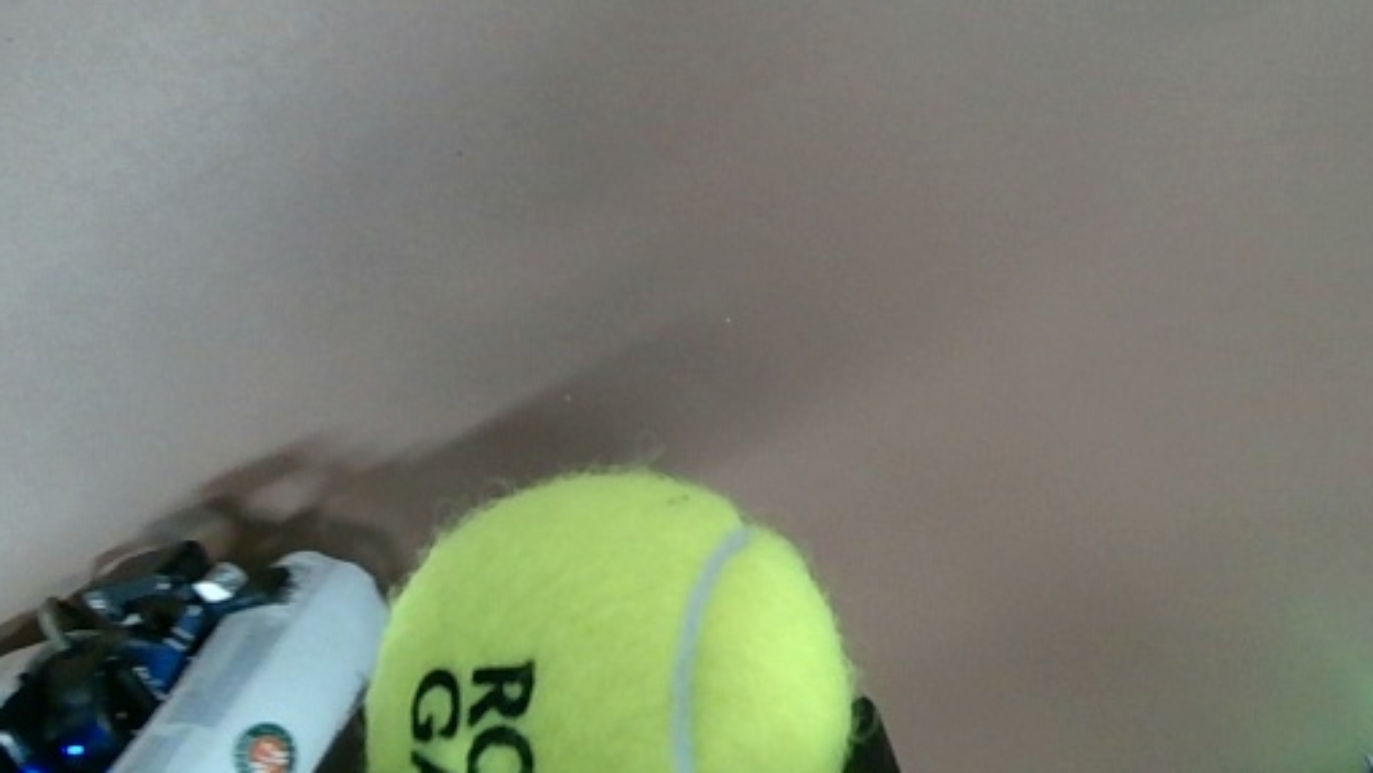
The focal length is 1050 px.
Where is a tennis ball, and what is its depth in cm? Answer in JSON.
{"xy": [609, 695], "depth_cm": 11.9}
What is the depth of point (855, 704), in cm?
15.1
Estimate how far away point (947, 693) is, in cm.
59.3
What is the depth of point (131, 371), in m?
0.509
